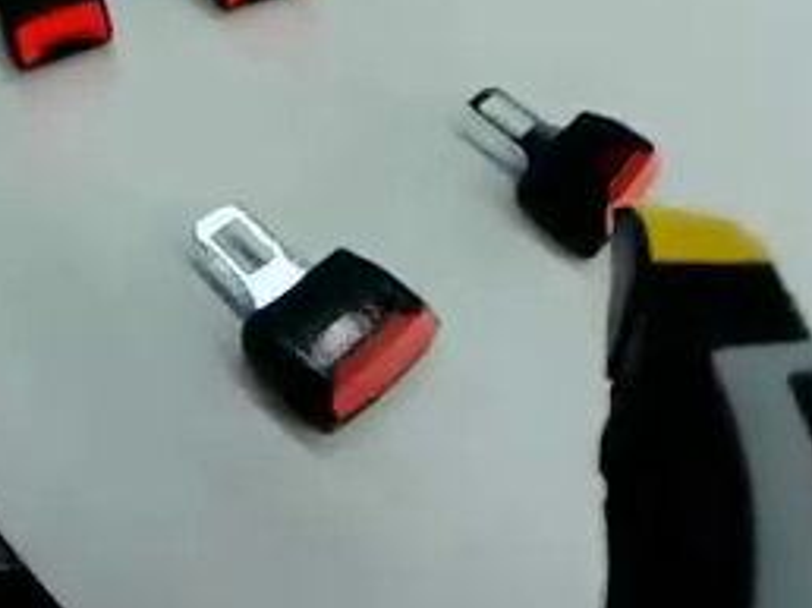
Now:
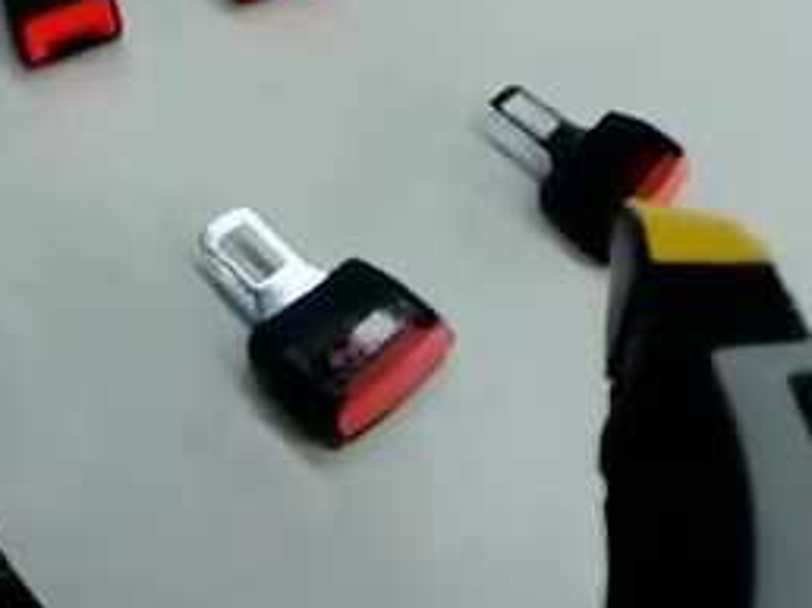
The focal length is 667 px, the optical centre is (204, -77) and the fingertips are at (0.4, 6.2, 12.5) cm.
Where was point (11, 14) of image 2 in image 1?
[3, 18]
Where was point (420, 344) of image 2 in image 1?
[407, 330]
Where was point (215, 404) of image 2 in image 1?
[211, 395]
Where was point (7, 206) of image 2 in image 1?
[3, 205]
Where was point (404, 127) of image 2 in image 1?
[384, 129]
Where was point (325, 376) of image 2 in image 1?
[317, 362]
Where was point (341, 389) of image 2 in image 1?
[332, 373]
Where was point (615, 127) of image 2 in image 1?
[588, 126]
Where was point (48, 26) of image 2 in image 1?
[40, 30]
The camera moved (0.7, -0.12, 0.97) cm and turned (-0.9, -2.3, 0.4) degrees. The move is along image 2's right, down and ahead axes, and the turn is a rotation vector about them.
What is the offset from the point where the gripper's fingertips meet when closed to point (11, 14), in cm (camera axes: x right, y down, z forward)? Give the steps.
Match in image 1: (3, 18)
Lens distortion: small
Without the rotation = (3, 18) rotated by (0.9, 2.3, -0.4) degrees = (33, 8)
Disparity in x = 33 - 11 = 22 px
Pixels from centre = 33 - 204 = -171 px
Depth = (focal length * move right - pixels from centre * move ahead) / disparity = (667 * 0.7 - (-171) * 0.97) / 22 = (466.9 - (-165.87)) / 22 = 632.77 / 22 = 28.8 cm
Right of the camera ~ -8.6 cm
Down from the camera ~ 4.0 cm
Offset = (right, down, depth) - fingertips = (-8.6, 4.0, 28.8) - (0.4, 6.2, 12.5) = (-9.0, -2.2, 16.3) cm
Between the fingers? no
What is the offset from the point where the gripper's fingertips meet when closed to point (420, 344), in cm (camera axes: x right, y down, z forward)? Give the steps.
Match in image 1: (407, 330)
Lens distortion: too large to triangulate
Estimated depth ~ 15.9 cm
Right of the camera ~ 6.3 cm
Down from the camera ~ 12.3 cm
Offset = (right, down, depth) - fingertips = (6.3, 12.3, 15.9) - (0.4, 6.2, 12.5) = (5.9, 6.1, 3.4) cm
Between the fingers? no
